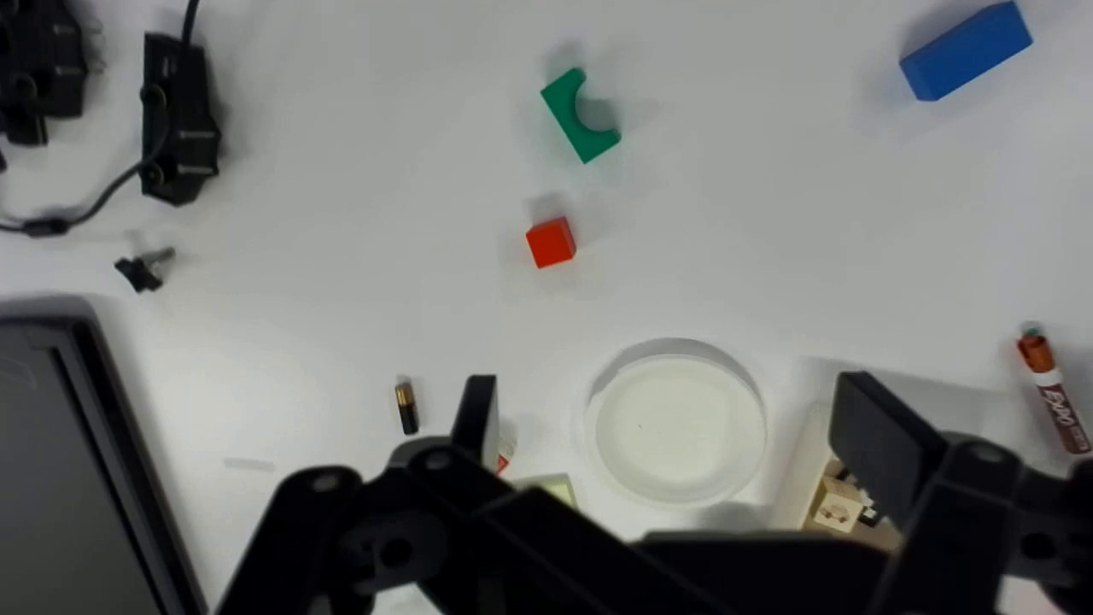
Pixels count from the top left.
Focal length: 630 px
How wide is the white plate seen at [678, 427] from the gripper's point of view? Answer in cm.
15.0 cm
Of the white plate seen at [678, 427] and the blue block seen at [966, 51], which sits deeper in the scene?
the white plate
